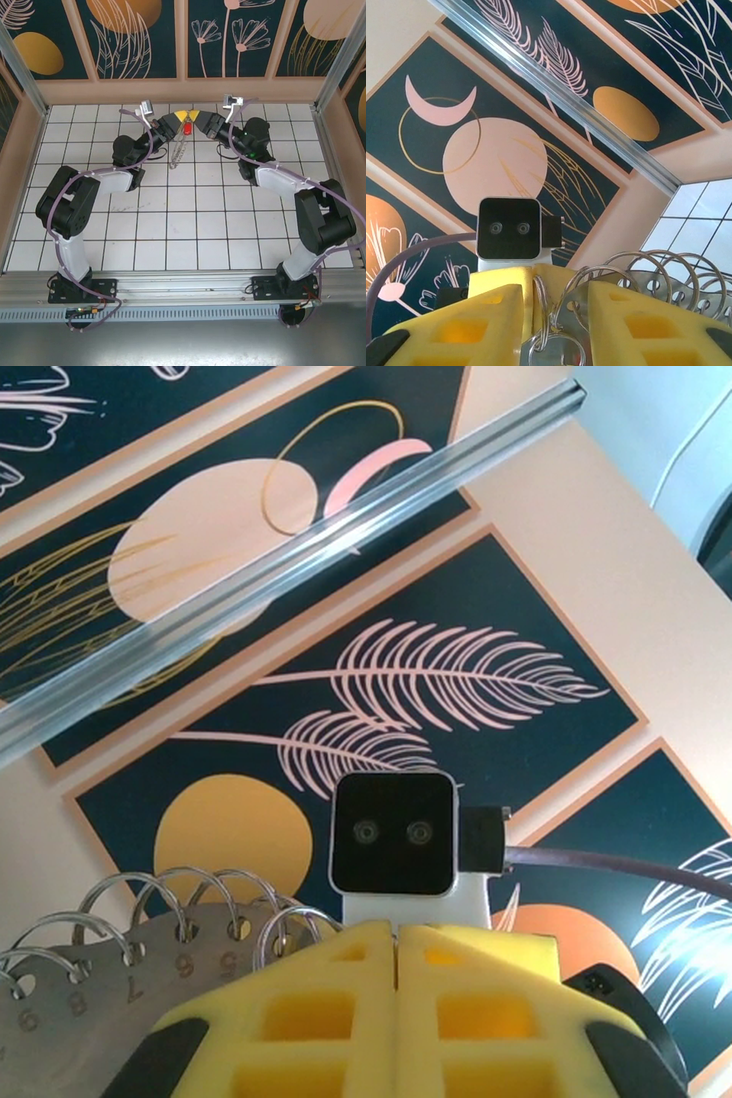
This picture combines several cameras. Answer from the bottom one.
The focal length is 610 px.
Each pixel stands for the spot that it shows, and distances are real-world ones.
Query: How far is the spot at [298, 491] located from the spot at [209, 480]? No need to be exact. Tell me briefly.
Result: They're about 12 centimeters apart.
Query: How far is the spot at [546, 607] located from the spot at [229, 792]? No need to be exact. Tell me briefly.
Result: They're about 46 centimeters apart.
Query: How far is the spot at [403, 438] located from the spot at [668, 832]? No need to be exact. Tell me briefly.
Result: They're about 56 centimeters apart.
Query: Please report the distance between the lens and the spot at [298, 491]. No need to be exact. Tell me briefly.
Result: Looks like 66 centimeters.
Query: How far back from the lens is the spot at [546, 607]? No need to be exact. Tell me briefly.
Result: About 77 centimeters.
Query: Let me know the depth of the spot at [668, 832]. No need to be exact. Tell me briefly.
Result: 71 centimeters.
